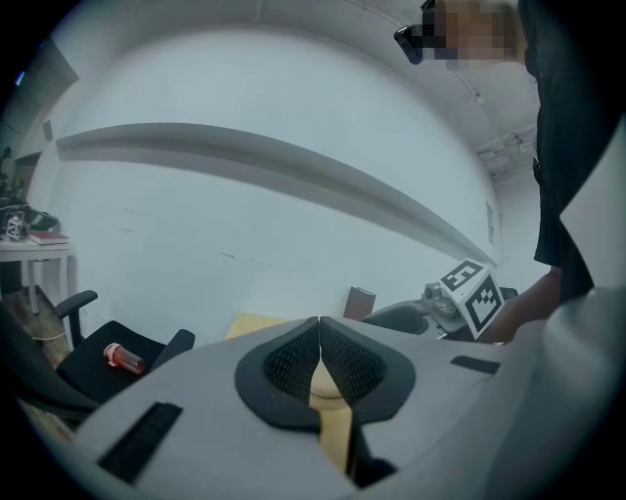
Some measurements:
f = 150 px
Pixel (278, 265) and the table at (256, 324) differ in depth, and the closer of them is the table at (256, 324).
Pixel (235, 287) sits 0.594 meters from the camera.
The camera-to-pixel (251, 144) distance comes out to 0.534 meters.
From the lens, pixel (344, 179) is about 0.698 meters away.
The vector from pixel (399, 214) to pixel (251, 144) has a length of 0.919 meters.
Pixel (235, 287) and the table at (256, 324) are 0.189 meters apart.
